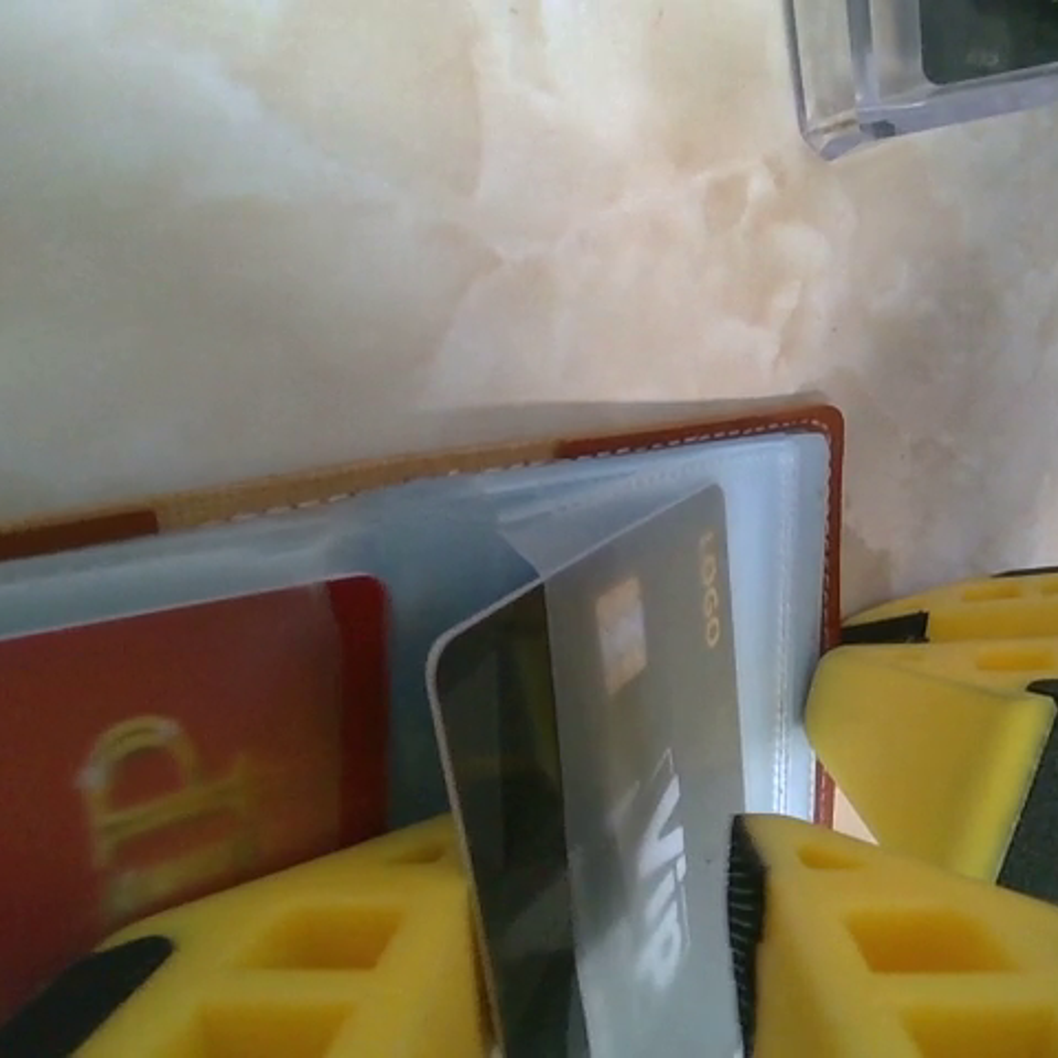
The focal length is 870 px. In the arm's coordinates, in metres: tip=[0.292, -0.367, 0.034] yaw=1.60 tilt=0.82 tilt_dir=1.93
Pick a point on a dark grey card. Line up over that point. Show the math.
Dark grey card: pixel (609, 708)
Going straight down, the gripper lands at: (607, 843)
Offset right in the image ≈ 0.001 m
Offset up in the image ≈ 0.015 m
Image right, in the arm's axes = (cos(yaw), sin(yaw)) = (cos(1.60), sin(1.60)) = (-0.029, 1.000)
Image up, in the arm's axes = (-sin(yaw), cos(yaw)) = (-1.000, -0.029)
Move = offset right · image right + offset up · image up = 0.001 · (-0.029, 1.000) + 0.015 · (-1.000, -0.029) = (-0.015, 0.001) m
New position = tip + move = (0.292, -0.367) + (-0.015, 0.001) = (0.277, -0.366) m
Length of the move = √((-0.015)² + 0.001²) = 0.015 m
Already lined up (within 0.02 m)? 0.015 < 0.02, so yes
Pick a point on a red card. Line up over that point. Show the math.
Red card: pixel (146, 752)
Going straight down, the gripper lands at: (607, 843)
Offset right in the image ≈ -0.042 m
Offset up in the image ≈ 0.022 m
Image right, in the arm's axes = (cos(yaw), sin(yaw)) = (cos(1.60), sin(1.60)) = (-0.029, 1.000)
Image up, in the arm's axes = (-sin(yaw), cos(yaw)) = (-1.000, -0.029)
Move = offset right · image right + offset up · image up = -0.042 · (-0.029, 1.000) + 0.022 · (-1.000, -0.029) = (-0.021, -0.043) m
New position = tip + move = (0.292, -0.367) + (-0.021, -0.043) = (0.271, -0.410) m
Length of the move = √((-0.021)² + (-0.043)²) = 0.048 m
Already lined up (within 0.02 m)? 0.048 ≥ 0.02, so no
